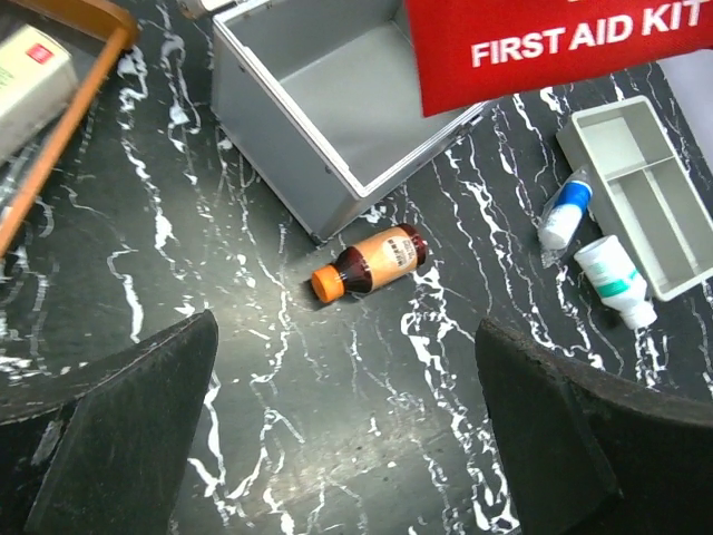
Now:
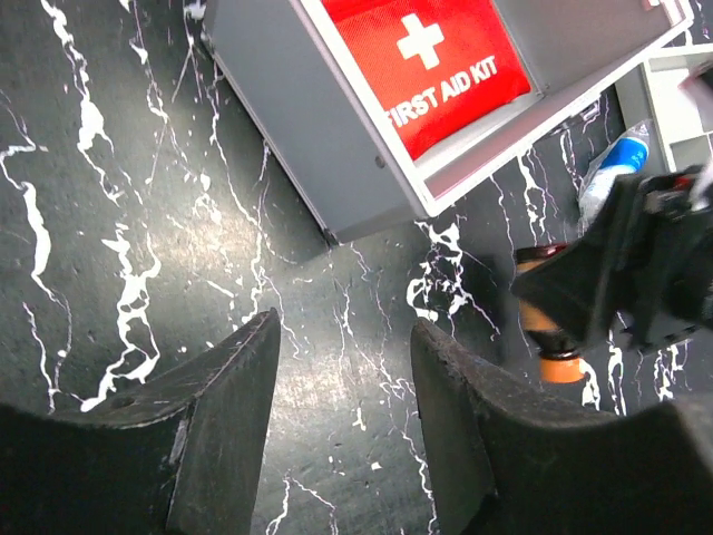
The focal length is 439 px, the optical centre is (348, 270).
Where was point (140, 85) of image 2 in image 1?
[193, 199]
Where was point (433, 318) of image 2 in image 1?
[426, 342]
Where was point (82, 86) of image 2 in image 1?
[156, 206]
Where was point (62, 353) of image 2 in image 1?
hidden
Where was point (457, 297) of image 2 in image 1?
[443, 324]
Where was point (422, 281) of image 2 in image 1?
[413, 314]
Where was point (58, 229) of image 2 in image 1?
[146, 303]
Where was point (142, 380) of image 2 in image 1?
[208, 405]
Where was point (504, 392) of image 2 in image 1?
on the gripper
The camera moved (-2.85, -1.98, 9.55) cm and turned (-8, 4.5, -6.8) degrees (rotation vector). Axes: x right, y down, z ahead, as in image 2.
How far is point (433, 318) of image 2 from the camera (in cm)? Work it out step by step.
Same point in image 1: (426, 342)
Lens distortion: small
With the camera's turn undone = (426, 342) rotated by (8, -4.5, 6.8) degrees = (385, 286)
Disparity in x = 385 - 433 = -48 px
Pixels from centre = 385 - 348 = 37 px
Depth = (focal length * move right - pixels from centre * move ahead) / disparity = (439 * (-2.85) - 37 * 9.55) / (-48) = (-1251.15 - 353.35) / (-48) = -1604.5 / (-48) = 33.4 cm
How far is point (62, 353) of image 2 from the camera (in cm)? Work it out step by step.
Same point in image 1: hidden, so can't triangulate
Depth by eye ~ 23.0 cm
